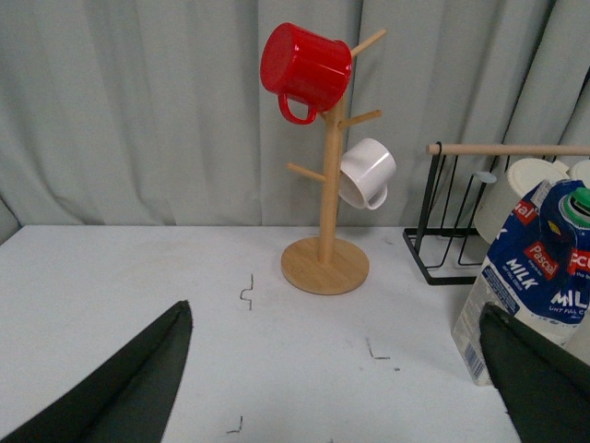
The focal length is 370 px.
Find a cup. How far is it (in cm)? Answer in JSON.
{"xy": [367, 165], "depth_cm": 45.9}
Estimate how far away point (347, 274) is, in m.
0.50
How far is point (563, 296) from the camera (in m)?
0.29
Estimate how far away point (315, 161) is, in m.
0.54
